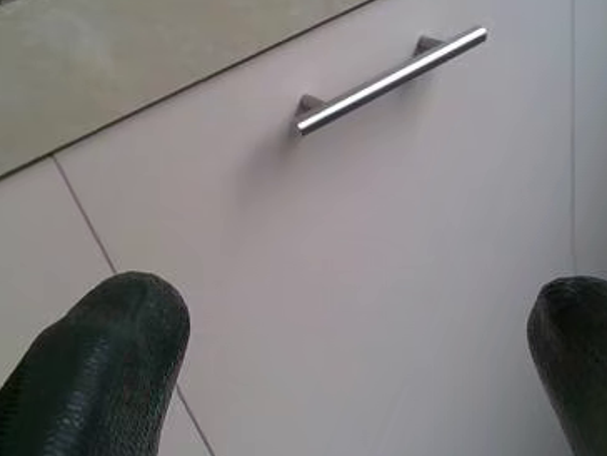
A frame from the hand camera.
**Of pixel x=326, y=174 and pixel x=604, y=374, which sits deeper in the scene?**
pixel x=326, y=174

**Distance of pixel x=557, y=64 from the lens in centimeters? Round it.**
53 centimetres

**Could you tell me how far apart pixel x=254, y=428 and pixel x=165, y=134 really are in centimeters? Round it.**
24 centimetres

**Which is further into the scene, pixel x=254, y=428 or pixel x=165, y=134?**
pixel x=254, y=428

**Along the viewing direction, how far away is pixel x=341, y=273 in centimeters? Round it.**
48 centimetres

